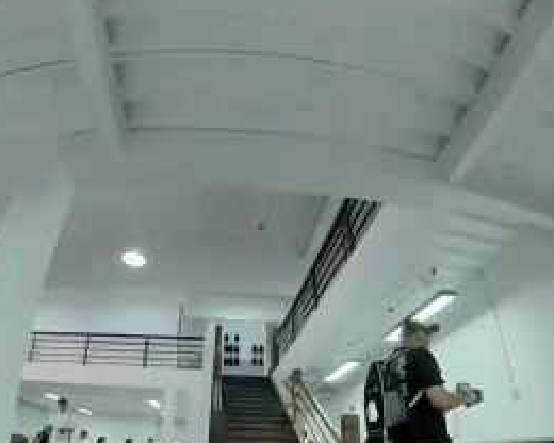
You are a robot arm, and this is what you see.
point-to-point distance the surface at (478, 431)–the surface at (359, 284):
1.93 m
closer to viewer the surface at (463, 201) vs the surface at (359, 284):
The surface at (463, 201)
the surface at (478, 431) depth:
2.51 m
